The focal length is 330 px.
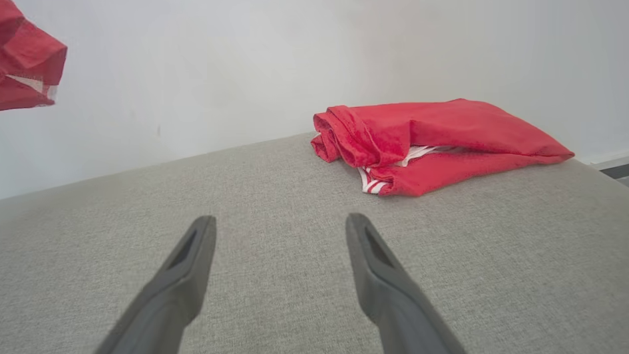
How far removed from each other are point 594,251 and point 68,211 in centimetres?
45.5

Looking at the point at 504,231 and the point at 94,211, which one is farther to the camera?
the point at 94,211

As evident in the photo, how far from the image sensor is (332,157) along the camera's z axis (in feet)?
1.134

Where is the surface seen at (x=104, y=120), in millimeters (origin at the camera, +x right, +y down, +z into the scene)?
(-357, -96, 542)

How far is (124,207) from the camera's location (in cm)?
31.5

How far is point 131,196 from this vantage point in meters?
0.334

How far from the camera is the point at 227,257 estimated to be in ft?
0.759

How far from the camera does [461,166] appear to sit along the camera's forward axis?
29.4 centimetres

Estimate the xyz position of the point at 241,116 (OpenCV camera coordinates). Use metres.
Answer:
(-0.129, -0.107, 0.587)

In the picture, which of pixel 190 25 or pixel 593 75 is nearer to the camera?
pixel 190 25

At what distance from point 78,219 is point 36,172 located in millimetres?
363

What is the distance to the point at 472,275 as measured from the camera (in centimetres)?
20.4

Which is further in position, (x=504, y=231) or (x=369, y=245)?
(x=504, y=231)

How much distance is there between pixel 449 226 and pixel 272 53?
1.402 ft

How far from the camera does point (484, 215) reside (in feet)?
0.829

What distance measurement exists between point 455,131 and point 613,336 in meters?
0.188

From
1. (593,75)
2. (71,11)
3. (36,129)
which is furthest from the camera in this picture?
(593,75)

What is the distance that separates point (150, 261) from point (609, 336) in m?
0.288

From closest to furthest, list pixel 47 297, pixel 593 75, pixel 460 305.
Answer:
1. pixel 460 305
2. pixel 47 297
3. pixel 593 75

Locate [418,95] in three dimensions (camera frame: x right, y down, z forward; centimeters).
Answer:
(18.8, -14.7, 63.0)

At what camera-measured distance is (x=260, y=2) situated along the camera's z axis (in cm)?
52.6

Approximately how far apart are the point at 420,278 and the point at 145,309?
0.175 metres

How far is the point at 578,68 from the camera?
66.4cm
